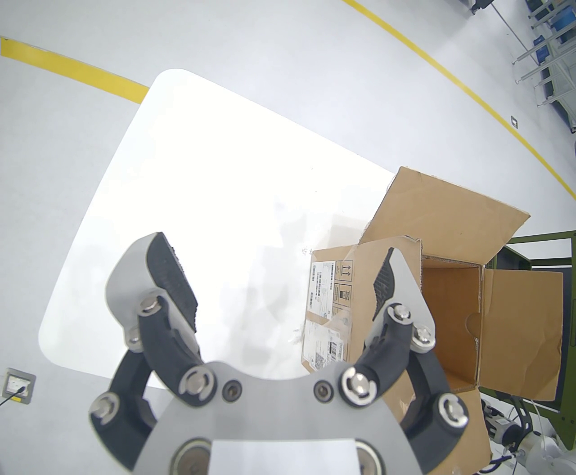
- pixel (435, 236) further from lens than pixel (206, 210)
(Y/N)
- N.
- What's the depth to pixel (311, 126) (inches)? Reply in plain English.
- Depth: 48.9 inches.
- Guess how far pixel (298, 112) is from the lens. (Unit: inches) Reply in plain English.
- Estimated at 48.3 inches.
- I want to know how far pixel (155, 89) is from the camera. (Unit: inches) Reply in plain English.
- The depth is 16.1 inches.
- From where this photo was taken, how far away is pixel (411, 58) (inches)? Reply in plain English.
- Estimated at 64.2 inches.
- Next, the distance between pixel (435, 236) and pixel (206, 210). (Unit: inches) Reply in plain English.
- I'd say 16.0 inches.
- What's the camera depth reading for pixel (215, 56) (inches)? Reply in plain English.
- Depth: 43.2 inches.
